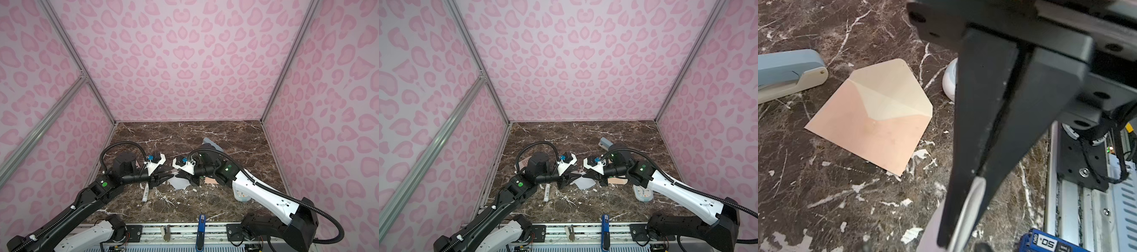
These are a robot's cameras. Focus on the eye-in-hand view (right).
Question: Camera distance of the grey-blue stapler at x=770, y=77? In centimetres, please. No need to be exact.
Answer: 43

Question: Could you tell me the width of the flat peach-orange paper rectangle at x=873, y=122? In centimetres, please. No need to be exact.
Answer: 16

